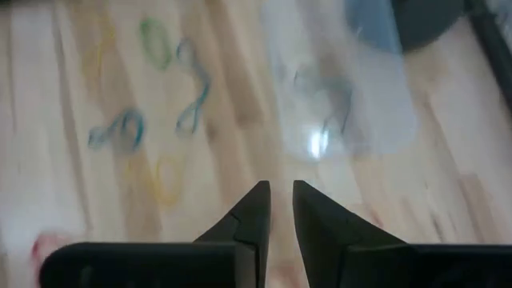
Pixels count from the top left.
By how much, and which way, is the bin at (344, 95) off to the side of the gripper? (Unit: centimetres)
right: 10.8 centimetres
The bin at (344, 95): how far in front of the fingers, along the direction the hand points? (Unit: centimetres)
around 26.3 centimetres
